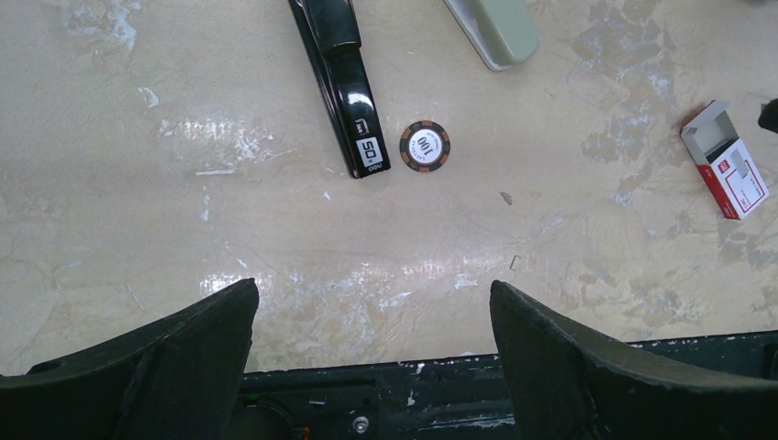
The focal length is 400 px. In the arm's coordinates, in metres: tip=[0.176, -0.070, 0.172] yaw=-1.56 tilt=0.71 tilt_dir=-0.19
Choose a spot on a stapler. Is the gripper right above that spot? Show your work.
Stapler: at (347, 92)
Spot straight below the gripper: (347, 223)
Error right in the picture ≈ -0.002 m
Error up in the picture ≈ 0.090 m
Picture right, in the arm's axes = (cos(yaw), sin(yaw)) = (cos(-1.56), sin(-1.56)) = (0.011, -1.000)
Picture up, in the arm's axes = (-sin(yaw), cos(yaw)) = (1.000, 0.011)
Move = error right × picture right + error up × picture up = -0.002 × (0.011, -1.000) + 0.090 × (1.000, 0.011) = (0.090, 0.003) m
Goal = tip + move = (0.176, -0.070) + (0.090, 0.003) = (0.266, -0.067) m
Length of the move = √(0.090² + 0.003²) = 0.090 m
Lined up (within 0.02 m)? 0.090 ≥ 0.02, so no
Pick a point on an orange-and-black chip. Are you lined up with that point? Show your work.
Orange-and-black chip: at (425, 146)
Spot straight below the gripper: (347, 223)
Error right in the picture ≈ 0.061 m
Error up in the picture ≈ 0.060 m
Picture right, in the arm's axes = (cos(yaw), sin(yaw)) = (cos(-1.56), sin(-1.56)) = (0.011, -1.000)
Picture up, in the arm's axes = (-sin(yaw), cos(yaw)) = (1.000, 0.011)
Move = error right × picture right + error up × picture up = 0.061 × (0.011, -1.000) + 0.060 × (1.000, 0.011) = (0.061, -0.060) m
Goal = tip + move = (0.176, -0.070) + (0.061, -0.060) = (0.237, -0.130) m
Length of the move = √(0.061² + (-0.060)²) = 0.086 m
Lined up (within 0.02 m)? 0.086 ≥ 0.02, so no
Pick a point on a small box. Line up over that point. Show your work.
Small box: at (731, 175)
Spot straight below the gripper: (347, 223)
Error right in the picture ≈ 0.340 m
Error up in the picture ≈ 0.040 m
Picture right, in the arm's axes = (cos(yaw), sin(yaw)) = (cos(-1.56), sin(-1.56)) = (0.011, -1.000)
Picture up, in the arm's axes = (-sin(yaw), cos(yaw)) = (1.000, 0.011)
Move = error right × picture right + error up × picture up = 0.340 × (0.011, -1.000) + 0.040 × (1.000, 0.011) = (0.044, -0.340) m
Goal = tip + move = (0.176, -0.070) + (0.044, -0.340) = (0.220, -0.410) m
Length of the move = √(0.044² + (-0.340)²) = 0.343 m
Already lined up (within 0.02 m)? 0.343 ≥ 0.02, so no
